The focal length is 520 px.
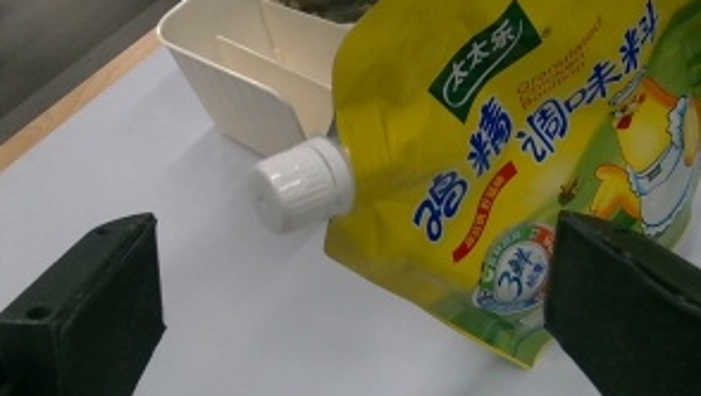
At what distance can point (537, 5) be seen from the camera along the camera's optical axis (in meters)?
0.160

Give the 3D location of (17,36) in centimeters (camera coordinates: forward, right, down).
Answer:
(166.0, -112.8, -54.8)

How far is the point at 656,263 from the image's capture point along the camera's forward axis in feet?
0.256

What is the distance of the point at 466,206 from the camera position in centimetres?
17.5

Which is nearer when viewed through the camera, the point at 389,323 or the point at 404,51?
the point at 404,51

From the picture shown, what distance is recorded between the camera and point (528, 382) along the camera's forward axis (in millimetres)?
256

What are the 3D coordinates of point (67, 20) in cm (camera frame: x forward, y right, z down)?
(167.5, -95.6, -60.3)

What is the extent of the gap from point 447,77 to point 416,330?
166mm

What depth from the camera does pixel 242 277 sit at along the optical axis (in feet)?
1.014

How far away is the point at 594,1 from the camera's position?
0.173 meters

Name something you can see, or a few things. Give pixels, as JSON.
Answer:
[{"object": "cream divided tray", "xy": [253, 70]}]

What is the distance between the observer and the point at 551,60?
0.566ft

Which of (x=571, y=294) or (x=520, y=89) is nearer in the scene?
(x=571, y=294)

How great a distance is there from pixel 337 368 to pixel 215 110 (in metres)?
0.187

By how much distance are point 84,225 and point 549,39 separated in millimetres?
316

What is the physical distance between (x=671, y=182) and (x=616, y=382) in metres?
0.170

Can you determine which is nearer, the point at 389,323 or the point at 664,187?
the point at 664,187

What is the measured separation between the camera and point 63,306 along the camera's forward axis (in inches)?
2.47
